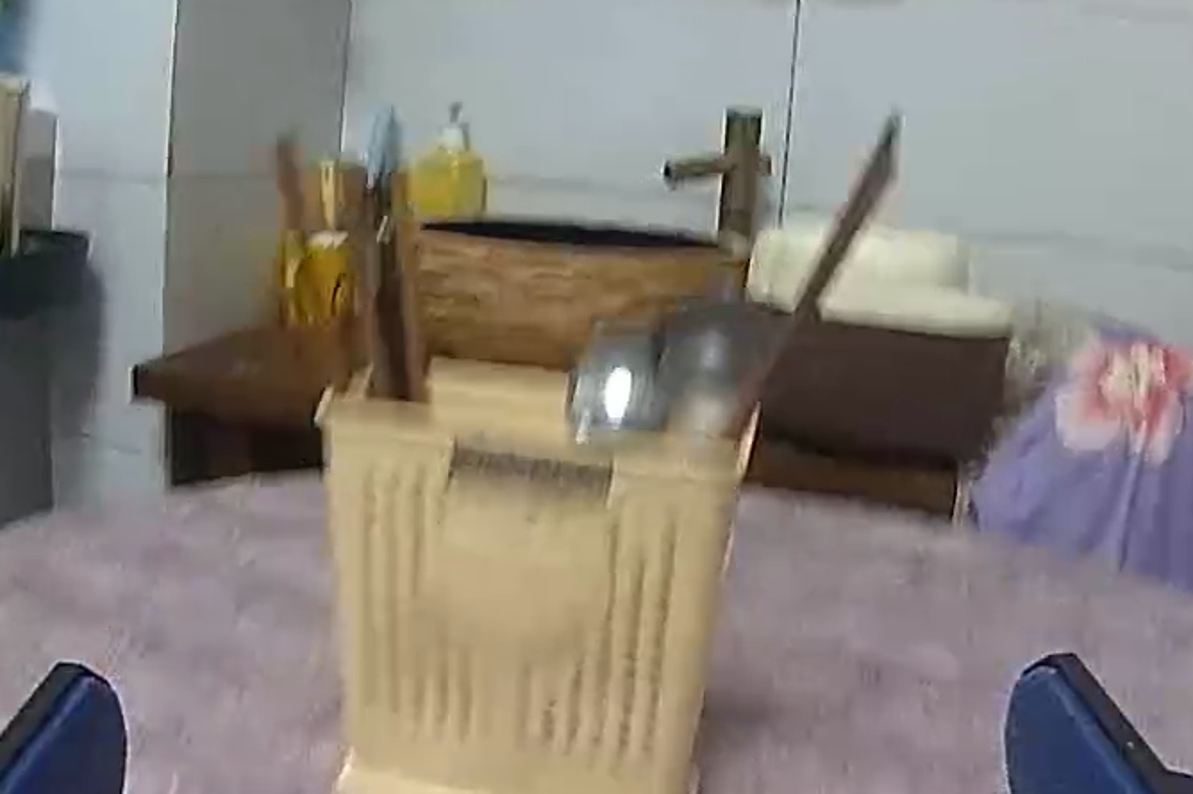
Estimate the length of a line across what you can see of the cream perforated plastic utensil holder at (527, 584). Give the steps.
Actual span ≈ 13.0 cm
Edge pixels: (337, 580), (711, 635)
Span in the image = sqrt((711 - 337)^2 + (635 - 580)^2) = 378 px
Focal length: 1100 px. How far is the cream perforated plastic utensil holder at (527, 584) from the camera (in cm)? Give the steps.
Distance = focal length * actual span / span in the image = 1100 * 13.0 / 378 = 37.8 cm
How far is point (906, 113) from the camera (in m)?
1.279
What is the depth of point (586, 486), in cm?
34.3
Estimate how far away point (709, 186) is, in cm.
134.7
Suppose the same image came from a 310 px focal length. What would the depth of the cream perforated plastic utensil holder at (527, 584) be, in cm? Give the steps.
Distance = focal length * actual span / span in the image = 310 * 13.0 / 378 = 10.7 cm
